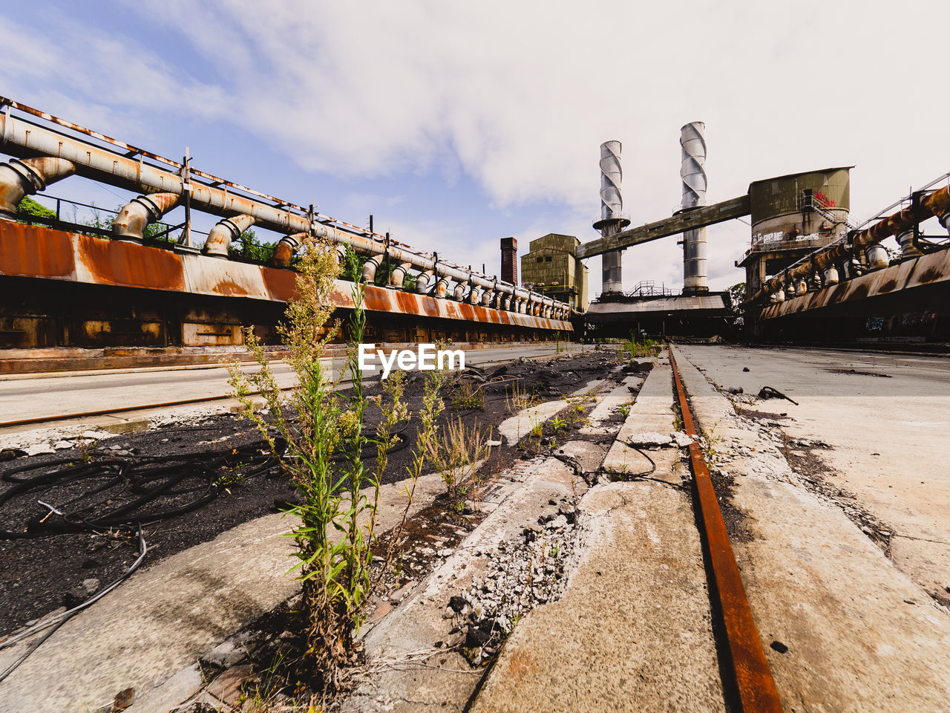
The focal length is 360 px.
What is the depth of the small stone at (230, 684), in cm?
90.4
